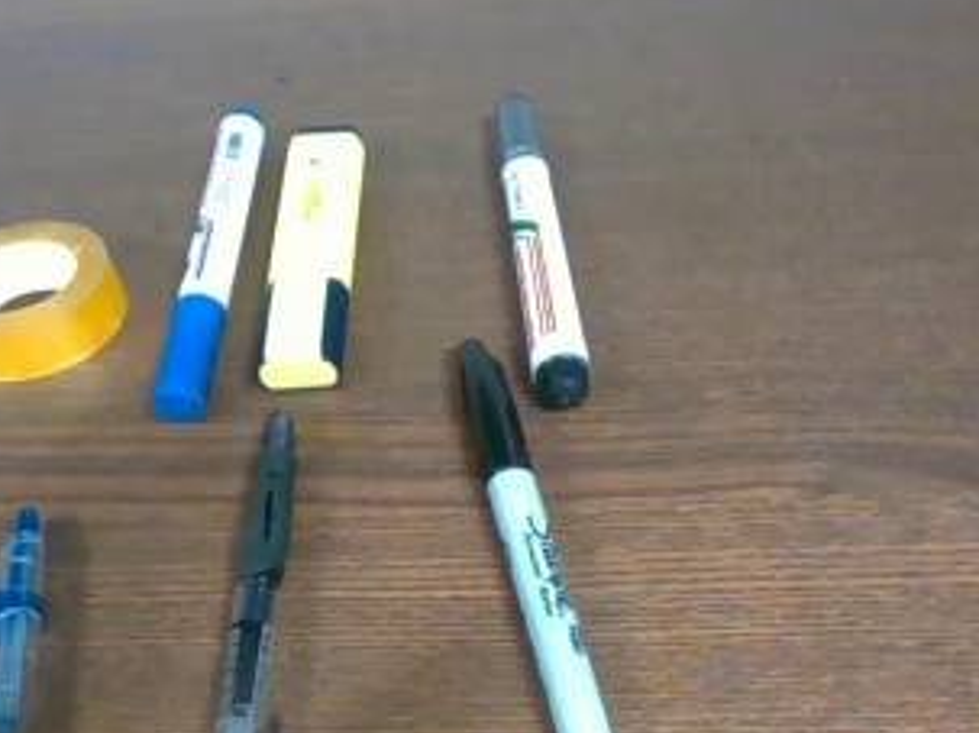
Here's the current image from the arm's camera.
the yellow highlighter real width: 0.025 m
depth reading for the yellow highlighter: 0.352 m
